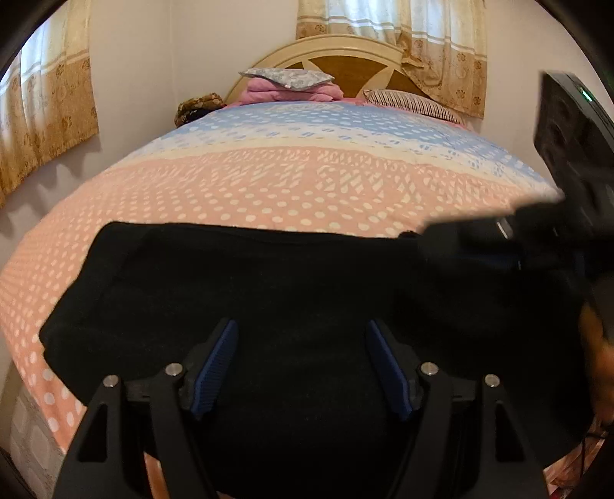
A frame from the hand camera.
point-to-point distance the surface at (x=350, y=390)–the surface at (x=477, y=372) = 73 millimeters
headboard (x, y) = (x=345, y=65)
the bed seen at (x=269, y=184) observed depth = 239 millimeters
